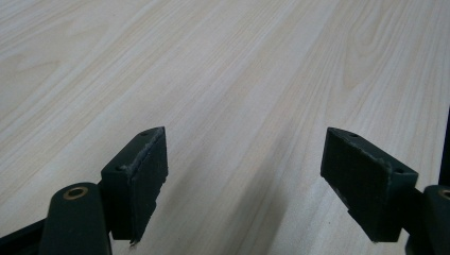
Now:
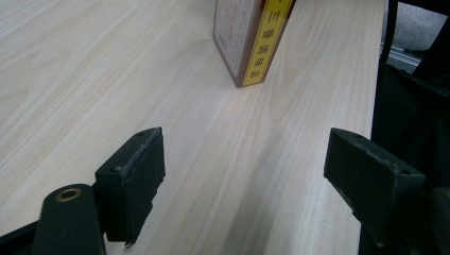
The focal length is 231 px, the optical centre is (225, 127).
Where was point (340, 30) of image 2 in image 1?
[409, 37]
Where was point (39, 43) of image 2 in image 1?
[75, 9]
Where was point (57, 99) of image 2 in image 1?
[89, 75]
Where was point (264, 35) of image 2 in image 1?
moved
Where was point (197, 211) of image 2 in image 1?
[234, 229]
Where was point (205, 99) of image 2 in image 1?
[252, 97]
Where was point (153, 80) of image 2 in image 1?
[195, 67]
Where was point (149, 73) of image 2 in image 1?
[191, 59]
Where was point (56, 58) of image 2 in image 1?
[92, 29]
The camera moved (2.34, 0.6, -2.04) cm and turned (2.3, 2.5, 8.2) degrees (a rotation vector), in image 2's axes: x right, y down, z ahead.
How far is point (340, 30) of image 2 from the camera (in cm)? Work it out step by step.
Same point in image 1: (409, 37)
Lens distortion: small
With the camera's turn undone = (409, 37) rotated by (-2.3, -2.5, -8.2) degrees = (377, 27)
Shift in x = 377 - 340 = 37 px
Pixels from centre = 377 - 225 = 152 px
Depth = (focal length × move right - pixels from centre × move ahead) / shift = (231 × 2.34 - 152 × (-2.04)) / 37 = (540.54 - (-310.08)) / 37 = 850.62 / 37 = 23.0 cm
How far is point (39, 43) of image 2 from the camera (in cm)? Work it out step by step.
Same point in image 1: (75, 9)
Lens distortion: small
With the camera's turn undone = (75, 9) rotated by (-2.3, -2.5, -8.2) degrees = (48, 40)
Shift in x = 48 - 39 = 9 px, too small to triangulate
Depth ≈ 18.5 cm
